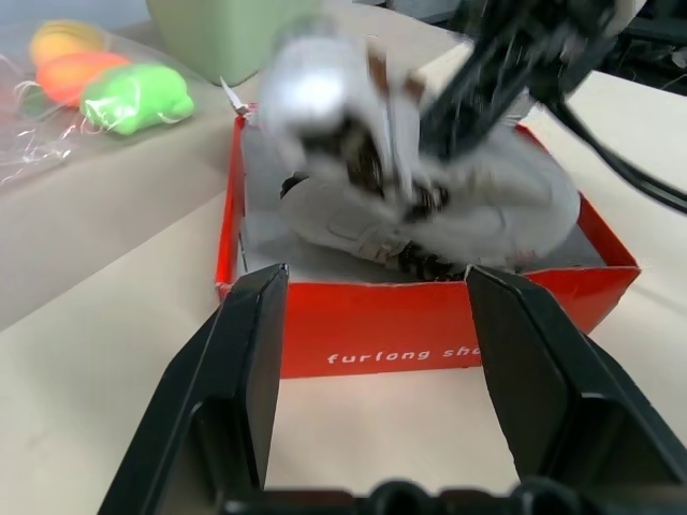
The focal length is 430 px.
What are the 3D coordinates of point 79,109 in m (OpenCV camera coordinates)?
(-0.234, -0.133, 0.373)

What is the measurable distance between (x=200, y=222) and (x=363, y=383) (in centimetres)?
16.3

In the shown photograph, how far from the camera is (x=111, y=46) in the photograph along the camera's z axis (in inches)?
18.23

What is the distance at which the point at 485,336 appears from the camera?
9.1 cm

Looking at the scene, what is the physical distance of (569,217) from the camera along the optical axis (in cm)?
18.6

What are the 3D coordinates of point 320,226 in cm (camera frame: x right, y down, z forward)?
(-1.2, -1.7, 23.1)

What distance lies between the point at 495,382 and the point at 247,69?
1.503 ft

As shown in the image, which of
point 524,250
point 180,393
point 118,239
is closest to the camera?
point 180,393

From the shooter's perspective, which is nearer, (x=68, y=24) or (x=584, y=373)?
(x=584, y=373)

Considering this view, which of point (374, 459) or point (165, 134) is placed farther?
point (165, 134)

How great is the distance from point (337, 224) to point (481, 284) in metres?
0.140

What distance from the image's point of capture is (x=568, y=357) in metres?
0.064

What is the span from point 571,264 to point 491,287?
0.148 m

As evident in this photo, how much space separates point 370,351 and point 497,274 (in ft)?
0.415

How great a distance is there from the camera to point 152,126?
1.298 ft

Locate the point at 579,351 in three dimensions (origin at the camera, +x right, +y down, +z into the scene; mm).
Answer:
(37, 15, 65)

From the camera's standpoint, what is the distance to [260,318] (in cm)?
7.1

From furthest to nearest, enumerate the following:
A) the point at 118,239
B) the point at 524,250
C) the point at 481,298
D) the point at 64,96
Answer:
the point at 64,96
the point at 118,239
the point at 524,250
the point at 481,298

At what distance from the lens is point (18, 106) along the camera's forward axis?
370 mm

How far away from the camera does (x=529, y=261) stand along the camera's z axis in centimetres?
20.2

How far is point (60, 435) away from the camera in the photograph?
0.197 m

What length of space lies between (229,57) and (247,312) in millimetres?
437

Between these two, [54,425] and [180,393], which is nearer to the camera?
[180,393]
